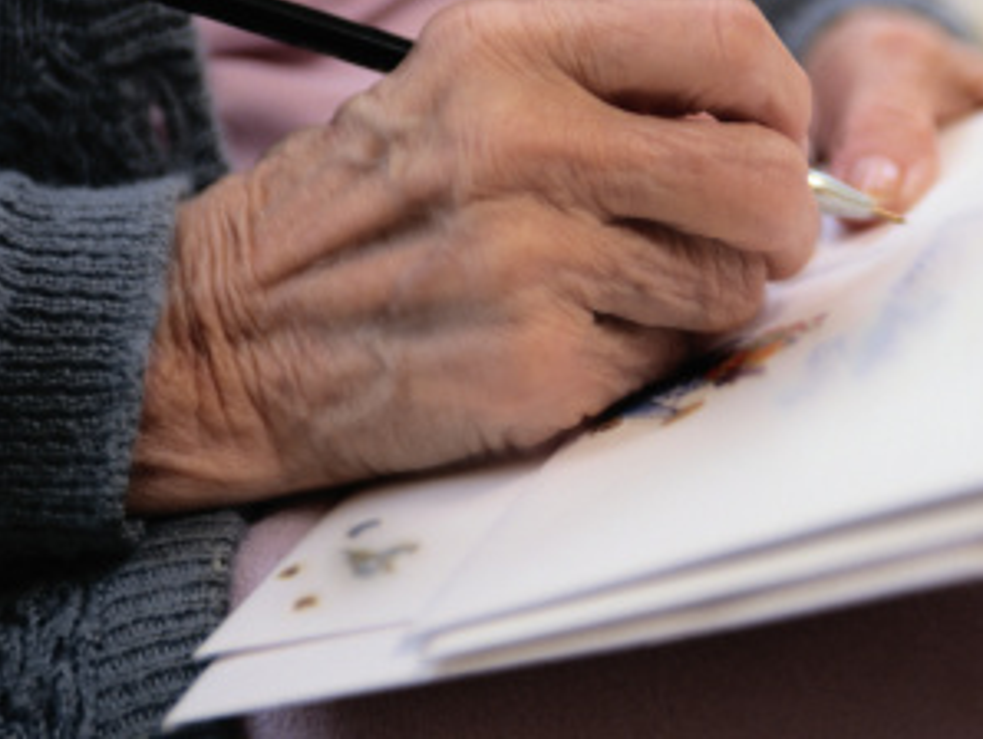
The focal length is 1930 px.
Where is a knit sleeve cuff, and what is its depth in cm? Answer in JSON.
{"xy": [64, 361], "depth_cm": 33.0}
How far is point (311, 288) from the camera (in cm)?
34.9
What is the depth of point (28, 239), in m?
0.337
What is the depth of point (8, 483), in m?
0.329
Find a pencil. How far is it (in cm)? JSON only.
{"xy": [249, 8], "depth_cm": 34.9}
